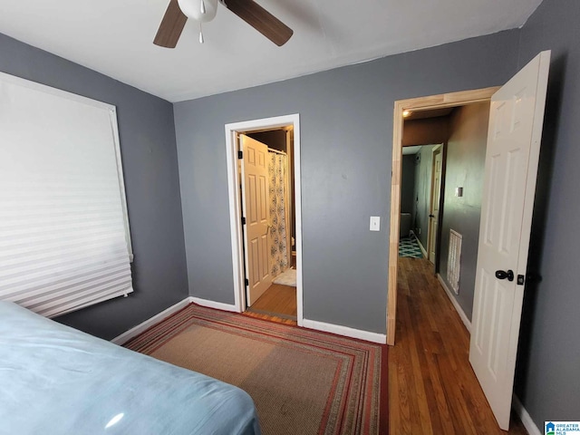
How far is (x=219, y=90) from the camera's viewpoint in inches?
90.4

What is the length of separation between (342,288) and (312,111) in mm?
1639

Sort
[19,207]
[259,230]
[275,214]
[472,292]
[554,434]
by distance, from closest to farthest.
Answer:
[554,434], [19,207], [472,292], [259,230], [275,214]

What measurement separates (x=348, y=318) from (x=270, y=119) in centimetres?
204

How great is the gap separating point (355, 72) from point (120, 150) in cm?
216

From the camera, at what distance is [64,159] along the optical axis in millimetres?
1707

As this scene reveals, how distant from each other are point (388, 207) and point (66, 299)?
2602 millimetres

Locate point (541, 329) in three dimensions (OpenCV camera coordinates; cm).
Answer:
(137, 61, 124)

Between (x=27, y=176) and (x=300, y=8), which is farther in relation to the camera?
(x=27, y=176)

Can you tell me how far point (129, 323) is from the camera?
217cm

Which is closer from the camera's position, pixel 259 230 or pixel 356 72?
pixel 356 72

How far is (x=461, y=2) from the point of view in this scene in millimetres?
1268

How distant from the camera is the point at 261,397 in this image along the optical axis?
60.7 inches

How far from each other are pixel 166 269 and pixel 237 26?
2.34 meters

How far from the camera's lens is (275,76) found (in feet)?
6.68

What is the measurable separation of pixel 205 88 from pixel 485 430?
3.30 m

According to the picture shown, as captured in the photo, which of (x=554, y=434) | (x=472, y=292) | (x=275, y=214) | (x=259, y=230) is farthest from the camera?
(x=275, y=214)

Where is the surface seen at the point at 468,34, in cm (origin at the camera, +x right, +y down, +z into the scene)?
(121, -123, 154)

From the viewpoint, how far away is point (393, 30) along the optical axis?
1.49 metres

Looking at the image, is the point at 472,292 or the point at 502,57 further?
the point at 472,292

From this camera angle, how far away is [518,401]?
139 centimetres

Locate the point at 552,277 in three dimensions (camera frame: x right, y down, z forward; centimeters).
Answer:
(134, 31, 116)

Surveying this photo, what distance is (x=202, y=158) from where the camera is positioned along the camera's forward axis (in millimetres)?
2525
